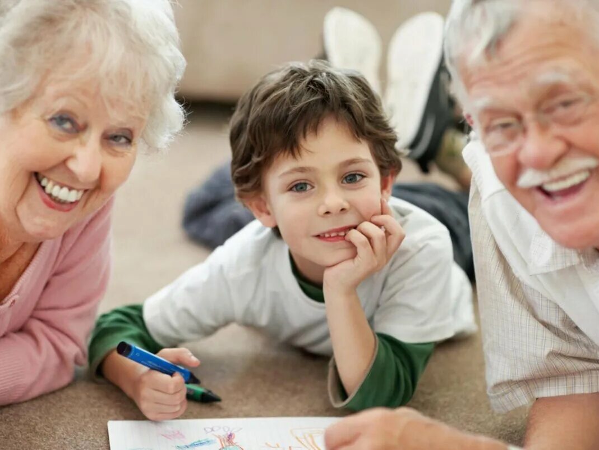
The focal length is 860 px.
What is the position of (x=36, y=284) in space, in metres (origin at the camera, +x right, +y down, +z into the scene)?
(-0.40, 0.09, 1.29)

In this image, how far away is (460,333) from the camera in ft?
5.34

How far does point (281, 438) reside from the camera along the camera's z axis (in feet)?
4.03

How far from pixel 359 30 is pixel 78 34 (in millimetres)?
1282

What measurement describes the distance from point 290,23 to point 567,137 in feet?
6.59

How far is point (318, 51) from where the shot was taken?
112 inches

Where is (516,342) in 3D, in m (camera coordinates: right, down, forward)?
(0.30, 0.16, 1.16)

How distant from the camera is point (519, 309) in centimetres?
115

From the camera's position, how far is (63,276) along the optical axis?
1.32 meters

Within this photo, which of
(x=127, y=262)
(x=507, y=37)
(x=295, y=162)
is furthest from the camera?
(x=127, y=262)

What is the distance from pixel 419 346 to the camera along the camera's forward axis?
1349mm

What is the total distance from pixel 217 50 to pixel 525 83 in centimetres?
203

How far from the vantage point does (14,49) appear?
1055mm

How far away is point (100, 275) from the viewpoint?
1379 mm

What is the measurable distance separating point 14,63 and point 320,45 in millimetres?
1847

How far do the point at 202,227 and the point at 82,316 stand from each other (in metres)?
0.67

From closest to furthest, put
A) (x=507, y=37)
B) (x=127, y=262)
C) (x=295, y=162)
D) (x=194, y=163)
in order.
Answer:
(x=507, y=37) < (x=295, y=162) < (x=127, y=262) < (x=194, y=163)

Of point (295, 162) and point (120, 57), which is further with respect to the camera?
point (295, 162)

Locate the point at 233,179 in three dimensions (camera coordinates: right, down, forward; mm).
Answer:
(-107, -74, 1393)

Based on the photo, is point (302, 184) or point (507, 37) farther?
point (302, 184)

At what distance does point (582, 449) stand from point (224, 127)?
6.41 feet

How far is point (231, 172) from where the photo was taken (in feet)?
4.63

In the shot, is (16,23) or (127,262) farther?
(127,262)
